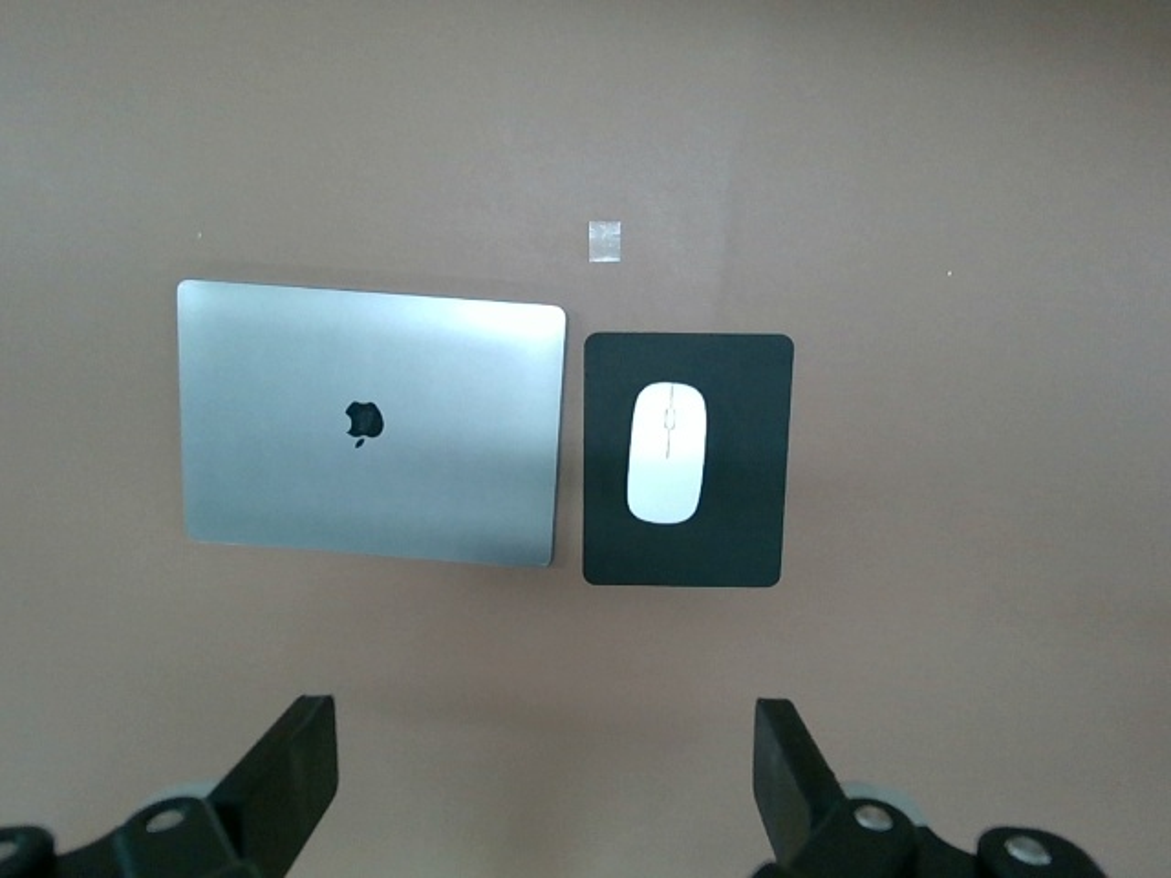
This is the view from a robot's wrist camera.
### Is the breadth of the laptop at (x=359, y=421) smaller than 0.09 m?
no

### How big is the laptop at (x=359, y=421) along its longest side? In m, please.
approx. 0.305 m

### For a 0.1 m opening, is the mouse at (x=668, y=428) narrow enough?
yes

